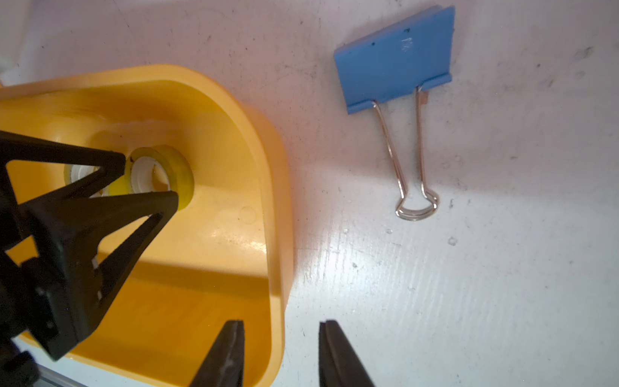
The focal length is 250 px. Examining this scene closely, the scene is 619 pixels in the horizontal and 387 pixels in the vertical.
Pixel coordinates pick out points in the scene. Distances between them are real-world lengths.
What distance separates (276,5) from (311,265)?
0.15m

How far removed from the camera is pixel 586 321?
0.15 m

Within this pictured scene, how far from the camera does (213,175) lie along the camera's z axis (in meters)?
0.17

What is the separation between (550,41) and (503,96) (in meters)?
0.03

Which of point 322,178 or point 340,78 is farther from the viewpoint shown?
point 322,178

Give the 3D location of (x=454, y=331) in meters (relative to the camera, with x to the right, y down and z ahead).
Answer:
(0.090, 0.081, 0.168)

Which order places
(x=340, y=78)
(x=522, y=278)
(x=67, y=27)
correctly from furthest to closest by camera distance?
(x=67, y=27), (x=522, y=278), (x=340, y=78)

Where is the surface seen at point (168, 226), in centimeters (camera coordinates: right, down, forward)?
(-11.4, 2.5, 19.5)

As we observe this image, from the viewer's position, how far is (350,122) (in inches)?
5.88

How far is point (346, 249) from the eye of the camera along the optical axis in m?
0.17

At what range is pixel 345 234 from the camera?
167 millimetres

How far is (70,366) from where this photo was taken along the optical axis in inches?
11.07

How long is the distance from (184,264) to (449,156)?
20.1cm

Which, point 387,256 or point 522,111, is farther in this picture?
point 387,256

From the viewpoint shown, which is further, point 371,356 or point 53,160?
point 371,356

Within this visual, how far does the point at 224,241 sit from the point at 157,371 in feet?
0.28

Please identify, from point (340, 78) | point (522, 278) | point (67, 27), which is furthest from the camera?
point (67, 27)

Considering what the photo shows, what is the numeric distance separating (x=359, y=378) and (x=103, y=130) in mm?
230

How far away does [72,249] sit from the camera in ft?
0.32

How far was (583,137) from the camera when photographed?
0.428 ft

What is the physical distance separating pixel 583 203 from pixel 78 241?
9.25 inches

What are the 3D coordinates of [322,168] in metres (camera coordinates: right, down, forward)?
(0.007, -0.015, 0.159)

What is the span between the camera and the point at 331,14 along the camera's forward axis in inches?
5.43
